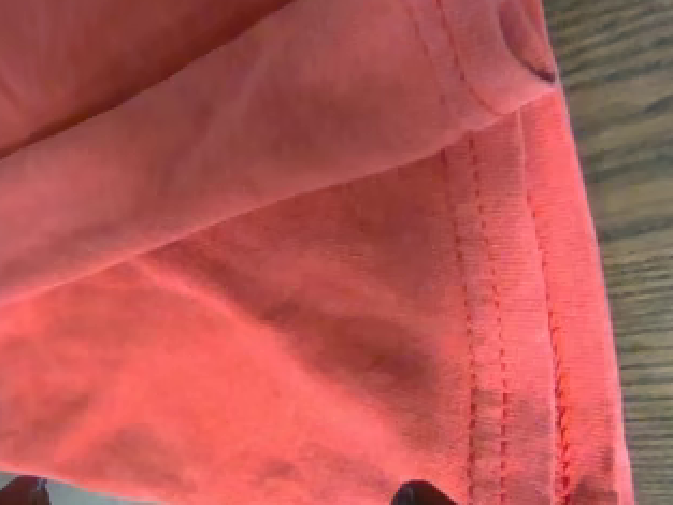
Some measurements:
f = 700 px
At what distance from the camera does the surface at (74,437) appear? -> approximately 21.4 cm
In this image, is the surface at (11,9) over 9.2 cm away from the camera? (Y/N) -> Y
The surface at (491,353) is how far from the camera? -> approximately 14.4 cm
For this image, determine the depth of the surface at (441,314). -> approximately 14.8 cm
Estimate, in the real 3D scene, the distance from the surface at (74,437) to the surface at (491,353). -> approximately 14.0 cm
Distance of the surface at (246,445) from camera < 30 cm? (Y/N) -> Y
